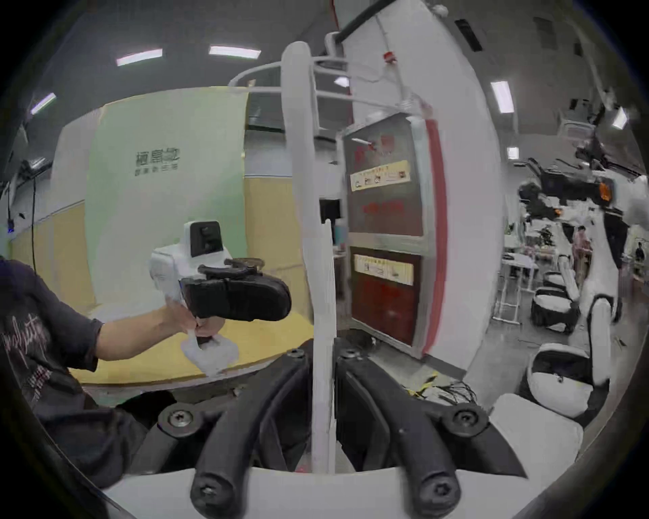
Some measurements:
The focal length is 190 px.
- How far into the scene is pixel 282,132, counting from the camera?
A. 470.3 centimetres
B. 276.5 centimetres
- A.
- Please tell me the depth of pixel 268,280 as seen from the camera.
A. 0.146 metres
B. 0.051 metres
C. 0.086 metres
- A.
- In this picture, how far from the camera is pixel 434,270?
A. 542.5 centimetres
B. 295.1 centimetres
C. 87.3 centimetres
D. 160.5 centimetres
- C.
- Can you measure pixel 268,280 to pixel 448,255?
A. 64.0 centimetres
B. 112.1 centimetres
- B.
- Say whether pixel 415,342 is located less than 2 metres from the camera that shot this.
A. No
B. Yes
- B.
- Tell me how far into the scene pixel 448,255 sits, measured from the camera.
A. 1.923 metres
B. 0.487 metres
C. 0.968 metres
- C.
